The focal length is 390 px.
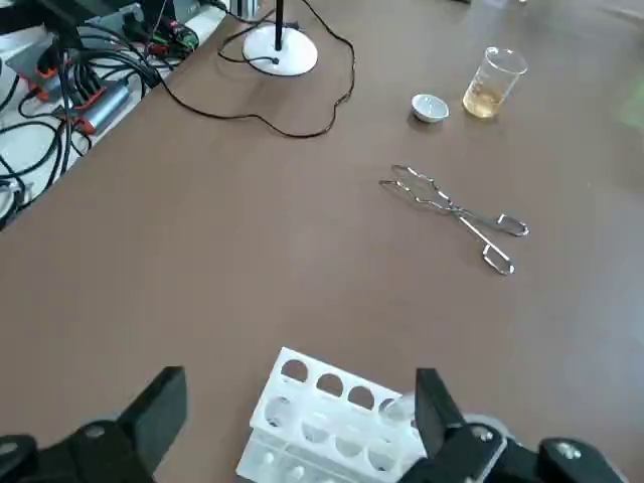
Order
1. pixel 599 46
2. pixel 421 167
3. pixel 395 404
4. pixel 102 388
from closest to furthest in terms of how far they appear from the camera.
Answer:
1. pixel 395 404
2. pixel 102 388
3. pixel 421 167
4. pixel 599 46

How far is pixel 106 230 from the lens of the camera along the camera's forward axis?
1.577 ft

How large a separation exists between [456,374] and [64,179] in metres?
0.55

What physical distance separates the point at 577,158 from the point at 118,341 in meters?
0.80

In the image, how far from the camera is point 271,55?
0.70m

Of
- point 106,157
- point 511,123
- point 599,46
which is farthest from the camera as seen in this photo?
point 599,46

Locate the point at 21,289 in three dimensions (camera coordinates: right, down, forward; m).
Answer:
(-0.333, 0.047, 0.427)

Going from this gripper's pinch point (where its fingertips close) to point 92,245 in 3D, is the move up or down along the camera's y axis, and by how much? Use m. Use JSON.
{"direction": "up", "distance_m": 0.053}

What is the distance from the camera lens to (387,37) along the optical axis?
0.83 meters

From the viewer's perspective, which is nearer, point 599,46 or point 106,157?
point 106,157

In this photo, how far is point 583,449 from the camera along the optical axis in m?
0.09

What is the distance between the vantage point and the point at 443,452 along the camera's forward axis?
8.8cm

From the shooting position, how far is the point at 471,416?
43.4 centimetres

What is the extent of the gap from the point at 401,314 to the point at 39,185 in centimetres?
49.7

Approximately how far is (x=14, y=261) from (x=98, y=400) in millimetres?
198

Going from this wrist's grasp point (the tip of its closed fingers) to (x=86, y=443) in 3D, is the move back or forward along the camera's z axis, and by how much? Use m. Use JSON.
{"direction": "back", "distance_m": 0.064}

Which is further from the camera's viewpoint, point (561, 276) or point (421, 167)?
point (421, 167)

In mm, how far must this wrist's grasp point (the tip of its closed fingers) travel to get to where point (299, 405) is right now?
183

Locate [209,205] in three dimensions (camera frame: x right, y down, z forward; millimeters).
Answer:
(-154, -56, 527)

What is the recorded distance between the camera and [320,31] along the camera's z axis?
0.80 m

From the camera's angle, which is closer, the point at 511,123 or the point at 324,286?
the point at 324,286

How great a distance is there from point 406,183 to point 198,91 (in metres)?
0.37

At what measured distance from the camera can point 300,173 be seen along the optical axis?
0.58 meters

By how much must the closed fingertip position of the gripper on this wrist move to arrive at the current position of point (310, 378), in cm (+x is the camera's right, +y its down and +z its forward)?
(-0.3, 6.3, 17.9)

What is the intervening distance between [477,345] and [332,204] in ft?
0.88

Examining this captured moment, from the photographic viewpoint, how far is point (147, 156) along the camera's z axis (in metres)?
0.55

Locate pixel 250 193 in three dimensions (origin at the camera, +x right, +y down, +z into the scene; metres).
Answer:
(-0.103, -0.075, 0.548)
